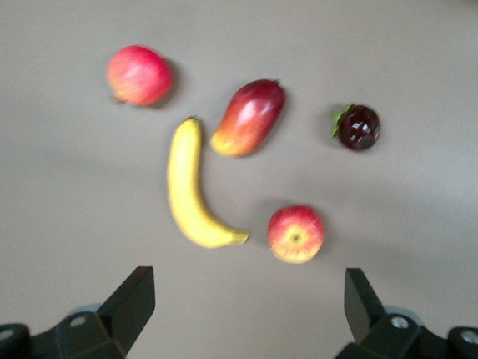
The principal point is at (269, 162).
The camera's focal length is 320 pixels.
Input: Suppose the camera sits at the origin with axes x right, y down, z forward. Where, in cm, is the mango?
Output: (-2.7, -5.8, 41.5)
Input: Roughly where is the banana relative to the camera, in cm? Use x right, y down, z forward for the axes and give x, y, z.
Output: (-10.8, 3.7, 44.7)
